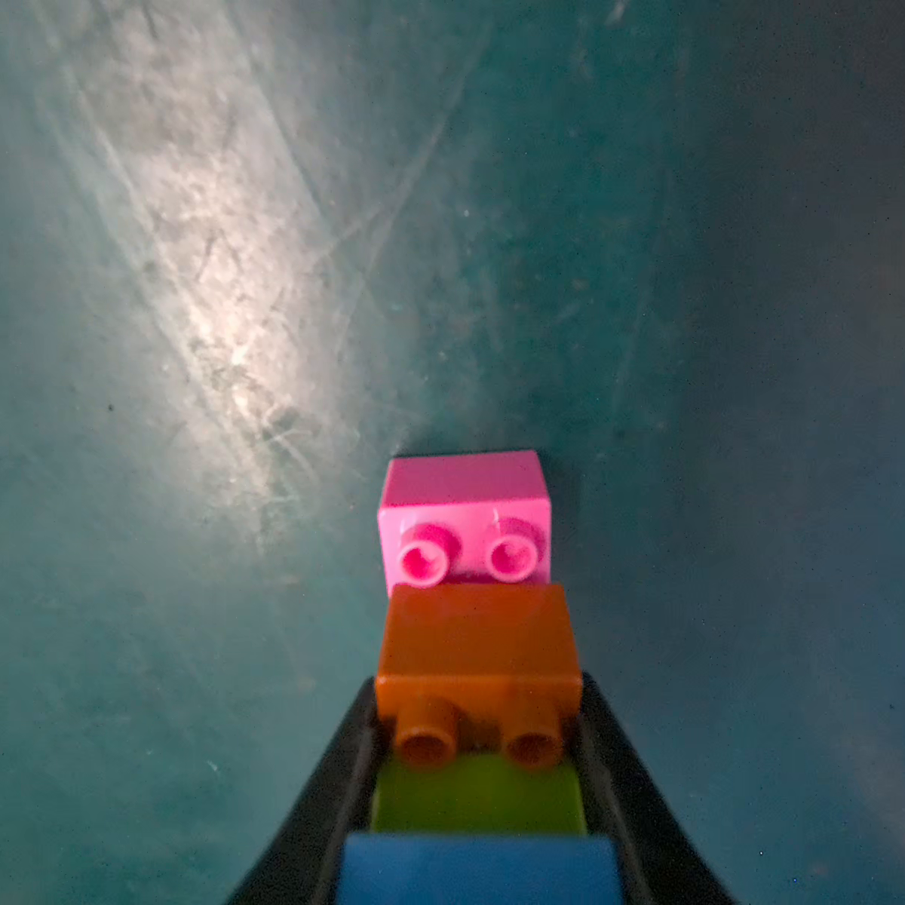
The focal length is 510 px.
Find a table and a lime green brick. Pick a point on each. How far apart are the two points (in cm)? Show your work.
Table: pixel (56, 549), depth: about 11.3 cm
Lime green brick: pixel (477, 799), depth: about 7.3 cm
Difference in the image plane: about 9.7 cm
Depth difference = 11.3 - 7.3 = 4.0 cm
Straight-line distance = sqrt(difference in the image plane^2 + depth difference^2) = sqrt(9.7^2 + 4.0^2) = 10.5 cm
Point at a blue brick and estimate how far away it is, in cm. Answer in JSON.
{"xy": [477, 869], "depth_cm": 5.7}
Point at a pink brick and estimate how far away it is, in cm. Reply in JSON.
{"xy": [466, 502], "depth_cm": 9.1}
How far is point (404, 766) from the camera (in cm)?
7.7
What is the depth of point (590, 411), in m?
0.10
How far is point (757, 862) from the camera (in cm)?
17.0
